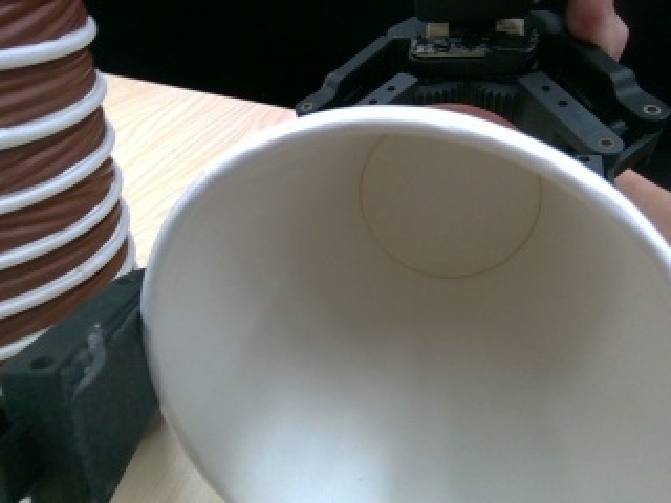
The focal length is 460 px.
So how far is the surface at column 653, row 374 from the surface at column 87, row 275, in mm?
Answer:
Taking depth into account, the surface at column 653, row 374 and the surface at column 87, row 275 are 136mm apart.
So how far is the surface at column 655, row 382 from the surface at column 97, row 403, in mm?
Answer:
Taking depth into account, the surface at column 655, row 382 and the surface at column 97, row 403 are 82mm apart.
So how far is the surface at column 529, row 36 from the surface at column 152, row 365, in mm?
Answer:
Taking depth into account, the surface at column 529, row 36 and the surface at column 152, row 365 are 175mm apart.
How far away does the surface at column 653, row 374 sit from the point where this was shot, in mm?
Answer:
The surface at column 653, row 374 is at a depth of 67mm.
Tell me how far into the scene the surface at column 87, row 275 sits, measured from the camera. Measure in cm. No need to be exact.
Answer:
The distance from the camera to the surface at column 87, row 275 is 13cm.
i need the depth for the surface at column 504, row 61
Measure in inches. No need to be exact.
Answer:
The camera sees the surface at column 504, row 61 at a depth of 7in.
